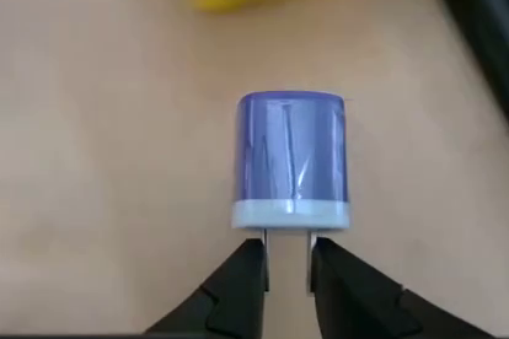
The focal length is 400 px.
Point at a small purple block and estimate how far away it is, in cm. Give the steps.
Location: (291, 148)
Edge pixels: (290, 91), (290, 229)
Size in pixels = 229 - 91 = 138 px
Actual size ≈ 3.5 cm
Depth = focal length · actual size / size in pixels = 400 · 3.5 / 138 = 10.1 cm
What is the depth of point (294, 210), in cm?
9.7
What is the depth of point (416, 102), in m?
0.16
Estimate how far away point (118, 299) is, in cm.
13.5
